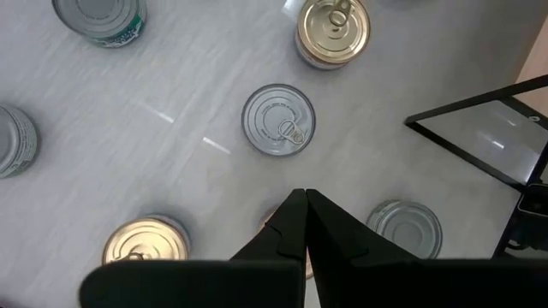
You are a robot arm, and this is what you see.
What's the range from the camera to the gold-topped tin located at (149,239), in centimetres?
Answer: roughly 29.0 centimetres
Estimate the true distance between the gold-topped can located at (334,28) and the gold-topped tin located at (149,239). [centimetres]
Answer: roughly 31.0 centimetres
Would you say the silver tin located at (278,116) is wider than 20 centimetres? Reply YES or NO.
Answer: NO
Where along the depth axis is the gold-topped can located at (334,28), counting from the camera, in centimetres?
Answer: roughly 31.9 centimetres
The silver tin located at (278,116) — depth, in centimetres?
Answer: roughly 31.9 centimetres
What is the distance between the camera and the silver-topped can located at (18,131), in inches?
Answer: roughly 11.5 inches
